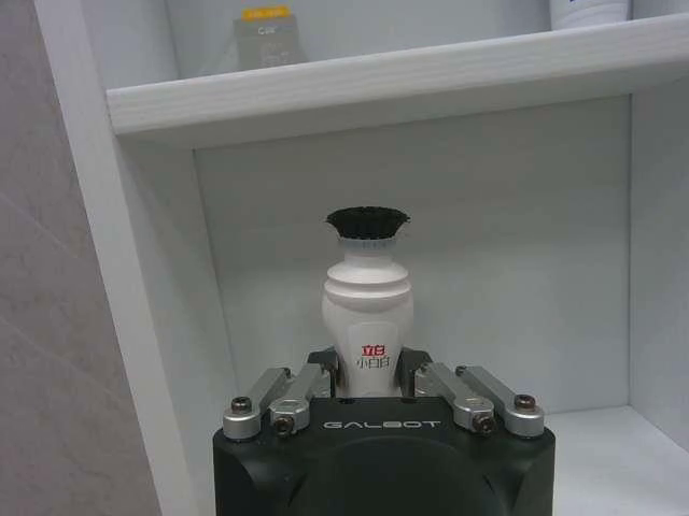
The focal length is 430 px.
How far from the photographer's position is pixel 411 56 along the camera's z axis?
0.530 ft

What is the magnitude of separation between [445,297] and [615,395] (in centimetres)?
14.2

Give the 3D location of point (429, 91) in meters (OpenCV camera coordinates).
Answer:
(0.033, -0.068, 0.167)

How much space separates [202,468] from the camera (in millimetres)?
211

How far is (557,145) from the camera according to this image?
26.5 centimetres

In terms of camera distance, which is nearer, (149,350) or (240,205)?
(149,350)

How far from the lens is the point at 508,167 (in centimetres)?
26.7

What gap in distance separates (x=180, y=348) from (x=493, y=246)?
19.7cm

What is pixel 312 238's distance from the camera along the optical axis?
274 millimetres

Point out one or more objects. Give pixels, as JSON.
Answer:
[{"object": "white waisted bottle", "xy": [367, 312]}]

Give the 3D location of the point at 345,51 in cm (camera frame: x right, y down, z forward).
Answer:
(-0.1, -12.5, 24.9)

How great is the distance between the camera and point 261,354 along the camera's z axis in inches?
11.36

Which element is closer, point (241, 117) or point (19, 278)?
point (241, 117)

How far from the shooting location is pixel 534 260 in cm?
27.8

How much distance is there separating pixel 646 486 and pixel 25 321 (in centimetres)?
39.3

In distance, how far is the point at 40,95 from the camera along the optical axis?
0.852ft

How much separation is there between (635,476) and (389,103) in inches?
9.36
